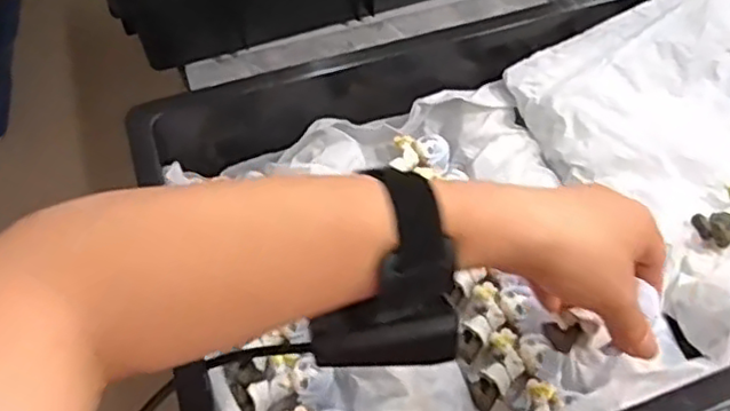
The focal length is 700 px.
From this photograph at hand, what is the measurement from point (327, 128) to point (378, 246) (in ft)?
0.841

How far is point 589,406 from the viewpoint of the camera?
1.187 feet

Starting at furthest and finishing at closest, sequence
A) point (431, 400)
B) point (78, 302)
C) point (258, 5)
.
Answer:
1. point (258, 5)
2. point (431, 400)
3. point (78, 302)

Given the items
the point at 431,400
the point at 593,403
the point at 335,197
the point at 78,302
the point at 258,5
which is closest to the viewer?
the point at 78,302

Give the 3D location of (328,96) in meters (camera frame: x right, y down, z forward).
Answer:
(-0.030, -0.090, 0.569)

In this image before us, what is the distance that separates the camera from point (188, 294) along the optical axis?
0.844 ft

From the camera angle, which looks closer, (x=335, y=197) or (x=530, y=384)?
(x=335, y=197)

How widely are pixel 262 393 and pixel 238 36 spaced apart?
0.336 metres

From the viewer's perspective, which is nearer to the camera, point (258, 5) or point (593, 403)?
point (593, 403)

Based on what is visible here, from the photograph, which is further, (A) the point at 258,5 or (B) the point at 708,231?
(A) the point at 258,5

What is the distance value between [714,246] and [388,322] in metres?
0.243

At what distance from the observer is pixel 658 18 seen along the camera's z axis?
533 mm

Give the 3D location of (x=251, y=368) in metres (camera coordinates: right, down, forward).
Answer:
(-0.070, 0.097, 0.446)

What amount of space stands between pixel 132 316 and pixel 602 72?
0.399m

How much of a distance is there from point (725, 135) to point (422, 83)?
0.224 meters

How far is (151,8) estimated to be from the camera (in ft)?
1.843

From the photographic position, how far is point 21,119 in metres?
2.129

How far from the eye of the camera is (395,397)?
42.2cm

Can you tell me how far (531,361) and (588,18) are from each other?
0.283m

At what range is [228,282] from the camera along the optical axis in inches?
10.33

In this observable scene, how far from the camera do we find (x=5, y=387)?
22.3cm

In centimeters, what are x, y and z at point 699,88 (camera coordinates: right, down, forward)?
(24.2, -8.6, 50.6)

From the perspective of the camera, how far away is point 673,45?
0.513 m
